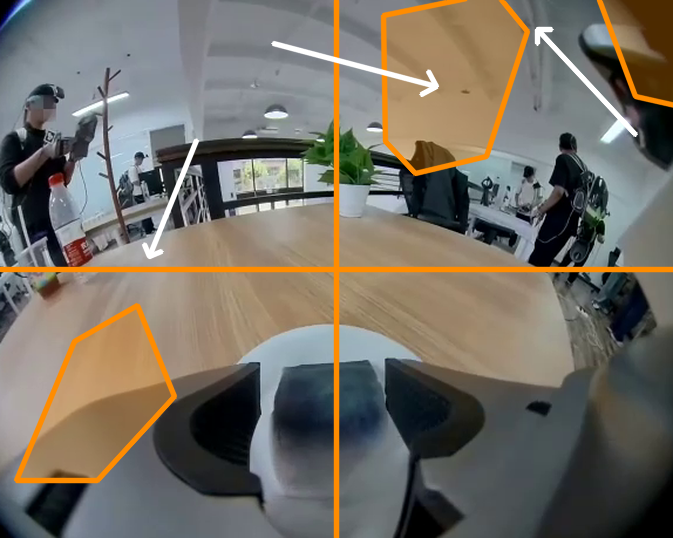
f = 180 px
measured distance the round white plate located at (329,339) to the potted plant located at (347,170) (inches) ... 18
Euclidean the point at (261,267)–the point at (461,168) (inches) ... 279
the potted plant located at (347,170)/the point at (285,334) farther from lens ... potted plant located at (347,170)
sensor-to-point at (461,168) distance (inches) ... 190
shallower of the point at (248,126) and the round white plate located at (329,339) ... round white plate located at (329,339)
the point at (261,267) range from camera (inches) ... 10
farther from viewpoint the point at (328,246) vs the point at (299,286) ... point at (328,246)
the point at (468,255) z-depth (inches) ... 13
